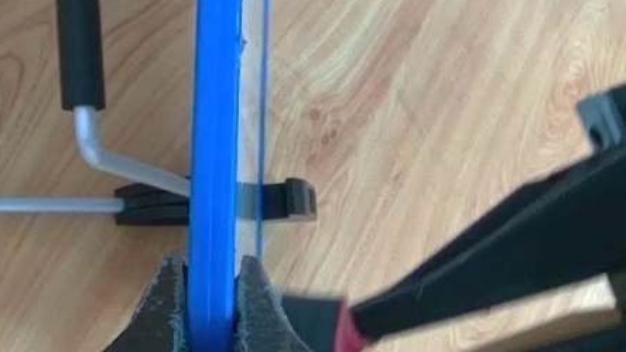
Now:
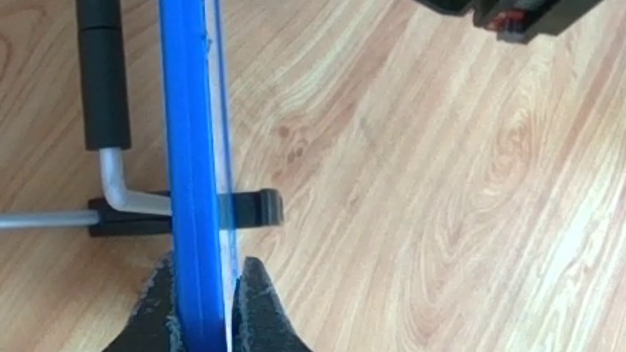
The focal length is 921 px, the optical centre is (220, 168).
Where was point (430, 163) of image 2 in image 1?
[478, 128]
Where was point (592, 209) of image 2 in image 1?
out of view
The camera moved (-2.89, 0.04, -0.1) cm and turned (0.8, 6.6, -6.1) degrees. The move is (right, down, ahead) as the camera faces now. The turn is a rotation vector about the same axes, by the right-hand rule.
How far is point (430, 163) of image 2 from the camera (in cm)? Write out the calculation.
Same point in image 1: (478, 128)
Lens distortion: small
With the camera's turn undone = (478, 128) rotated by (-0.8, -6.6, 6.1) degrees = (369, 163)
Disparity in x = 369 − 430 = -61 px
Pixels from centre = 369 − 220 = 149 px
Depth = (focal length × move right − pixels from centre × move ahead) ÷ disparity = (921 × (-2.89) − 149 × (-0.1)) ÷ (-61) = (-2661.69 − (-14.9)) ÷ (-61) = -2646.79 ÷ (-61) = 43.4 cm
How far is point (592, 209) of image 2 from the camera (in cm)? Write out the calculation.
Same point in image 1: out of view, so can't triangulate
Depth by eye ≈ 52.8 cm
